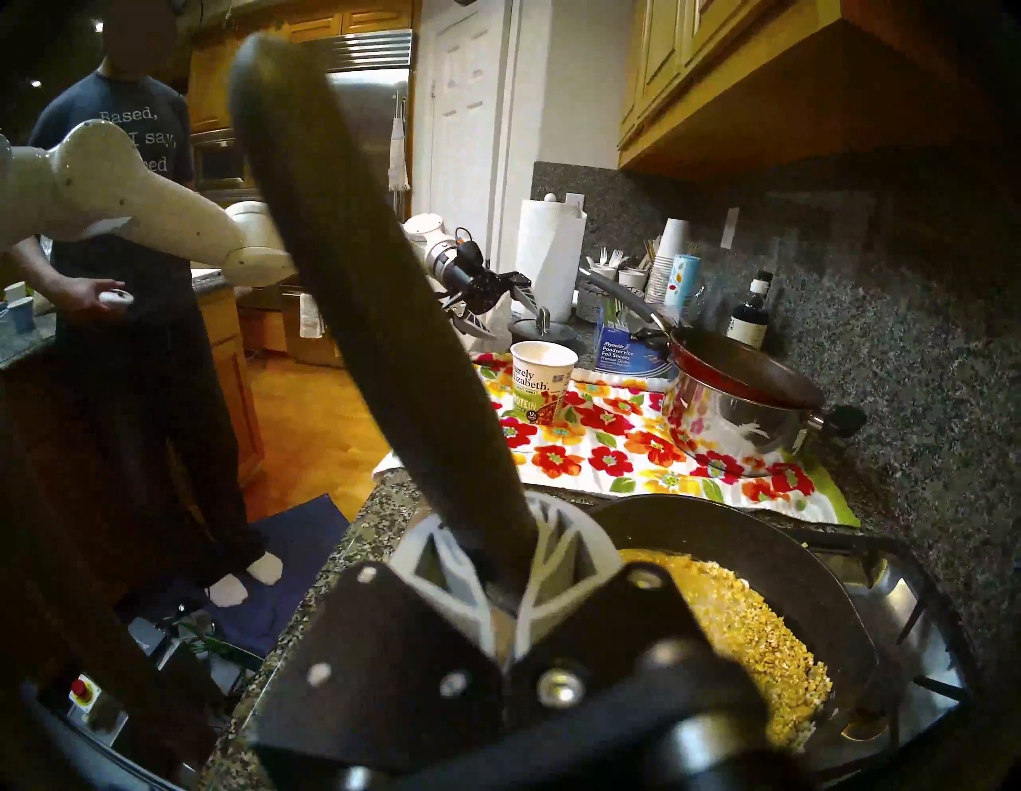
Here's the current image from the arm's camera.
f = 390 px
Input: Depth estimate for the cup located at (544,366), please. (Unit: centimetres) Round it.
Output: 49cm.
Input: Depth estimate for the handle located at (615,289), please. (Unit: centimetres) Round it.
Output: 59cm.
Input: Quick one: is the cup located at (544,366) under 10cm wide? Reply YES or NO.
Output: YES.
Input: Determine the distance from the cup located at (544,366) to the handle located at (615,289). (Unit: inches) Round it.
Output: 8in.
